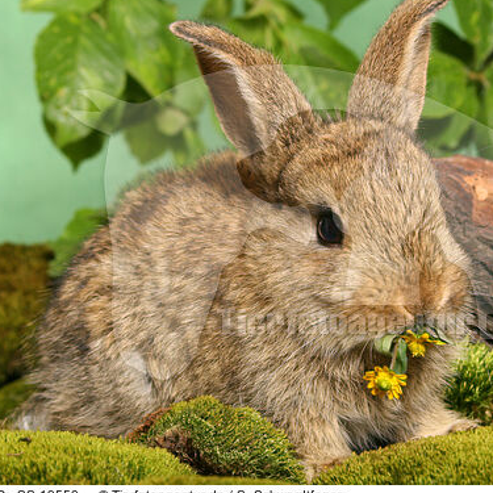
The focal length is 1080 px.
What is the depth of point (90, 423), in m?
0.475
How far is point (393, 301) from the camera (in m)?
0.399
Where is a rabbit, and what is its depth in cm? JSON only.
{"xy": [272, 262], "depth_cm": 42.7}
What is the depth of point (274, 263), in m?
0.426
